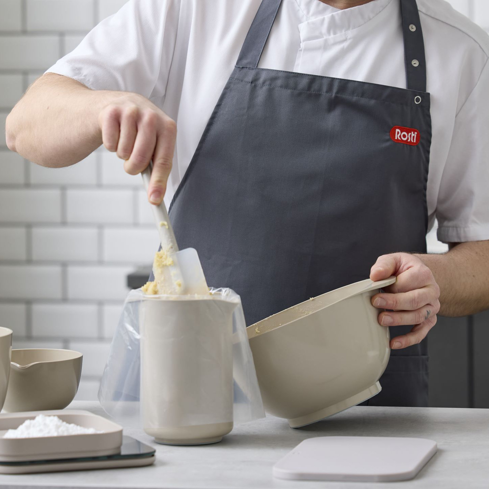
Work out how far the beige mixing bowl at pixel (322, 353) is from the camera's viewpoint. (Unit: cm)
128.5 cm, roughly.

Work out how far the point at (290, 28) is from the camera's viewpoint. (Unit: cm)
169.9 cm, roughly.

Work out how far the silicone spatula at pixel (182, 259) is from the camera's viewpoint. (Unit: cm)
126.2 cm, roughly.

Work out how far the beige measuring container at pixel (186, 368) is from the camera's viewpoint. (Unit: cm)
120.7 cm, roughly.

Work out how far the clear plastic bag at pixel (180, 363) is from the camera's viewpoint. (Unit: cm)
120.6 cm, roughly.

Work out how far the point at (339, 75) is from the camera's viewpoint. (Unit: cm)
169.9 cm, roughly.

